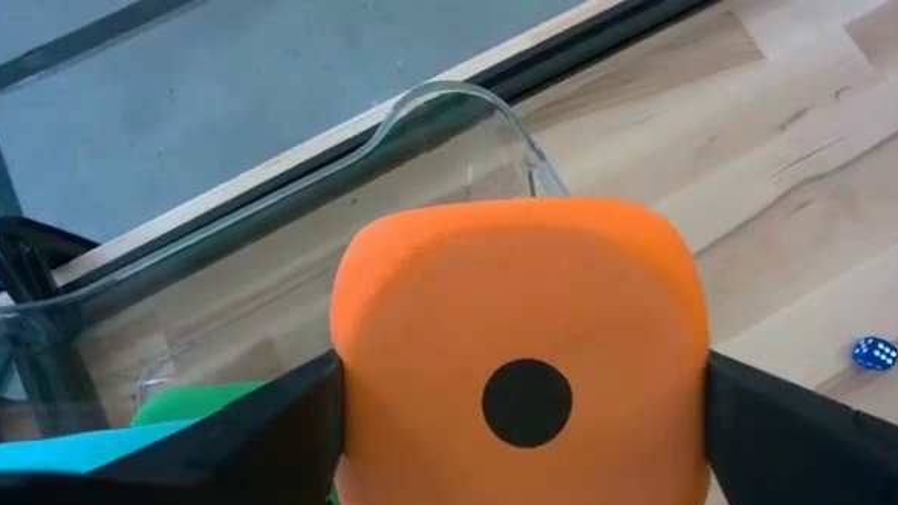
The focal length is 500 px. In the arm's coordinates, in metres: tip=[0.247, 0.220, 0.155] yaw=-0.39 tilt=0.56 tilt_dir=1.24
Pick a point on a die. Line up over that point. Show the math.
Die: at (875, 351)
Going straight down, the gripper lands at: (522, 365)
Error right in the image ≈ 0.196 m
Error up in the image ≈ 0.012 m
Image right, in the arm's axes = (cos(yaw), sin(yaw)) = (cos(-0.39), sin(-0.39)) = (0.925, -0.380)
Image up, in the arm's axes = (-sin(yaw), cos(yaw)) = (0.380, 0.925)
Move = error right · image right + error up · image up = 0.196 · (0.925, -0.380) + 0.012 · (0.380, 0.925) = (0.186, -0.063) m
Target = tip + move = (0.247, 0.220) + (0.186, -0.063) = (0.433, 0.157) m
Distance to move = √(0.186² + (-0.063)²) = 0.196 m
Lined up before moving (within 0.02 m)? 0.196 ≥ 0.02, so no
